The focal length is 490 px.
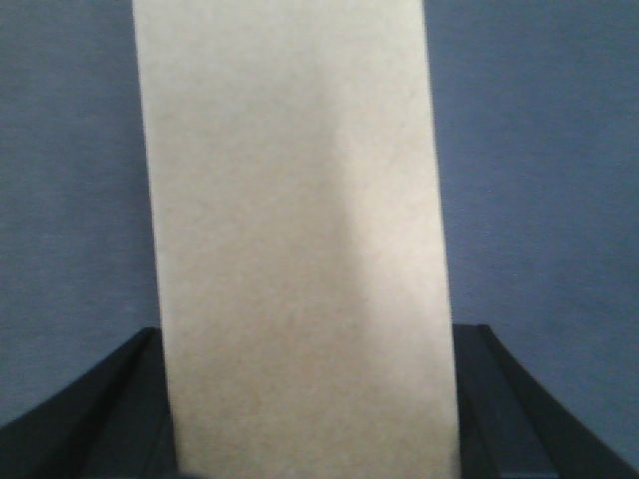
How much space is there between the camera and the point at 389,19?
8.9 centimetres

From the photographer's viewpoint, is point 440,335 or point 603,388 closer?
point 440,335

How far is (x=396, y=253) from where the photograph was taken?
3.42 inches

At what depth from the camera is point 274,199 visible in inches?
3.39

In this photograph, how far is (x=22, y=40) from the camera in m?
0.303

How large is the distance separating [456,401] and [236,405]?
3.8 cm

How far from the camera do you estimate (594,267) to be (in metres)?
0.304

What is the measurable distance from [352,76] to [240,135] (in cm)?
2.2

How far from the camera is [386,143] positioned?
0.088m

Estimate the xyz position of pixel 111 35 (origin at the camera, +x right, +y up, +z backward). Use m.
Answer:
(-0.122, 0.112, -0.305)

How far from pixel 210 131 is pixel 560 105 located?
0.956 feet

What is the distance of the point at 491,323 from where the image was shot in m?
0.302

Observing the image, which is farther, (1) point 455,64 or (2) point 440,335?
(1) point 455,64

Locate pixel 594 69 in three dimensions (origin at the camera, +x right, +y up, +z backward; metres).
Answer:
(0.180, 0.095, -0.317)

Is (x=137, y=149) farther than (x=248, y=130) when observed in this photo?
Yes

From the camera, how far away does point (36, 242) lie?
292 millimetres

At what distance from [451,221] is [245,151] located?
23.8 centimetres

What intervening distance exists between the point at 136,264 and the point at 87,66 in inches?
4.91

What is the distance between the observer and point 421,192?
0.089 meters

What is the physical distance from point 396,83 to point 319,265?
0.116 feet

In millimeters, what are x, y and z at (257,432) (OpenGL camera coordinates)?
(-9, -37, -85)
